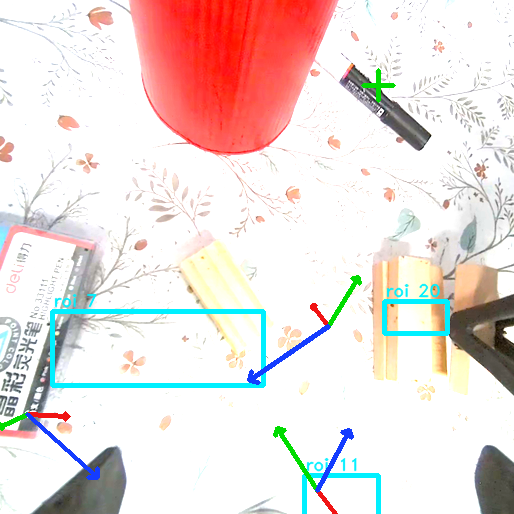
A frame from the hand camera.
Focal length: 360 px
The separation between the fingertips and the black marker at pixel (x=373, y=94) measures 253 millimeters.
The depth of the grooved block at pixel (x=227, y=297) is 209 millimeters.
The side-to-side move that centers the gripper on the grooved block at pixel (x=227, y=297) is 41 millimeters left.
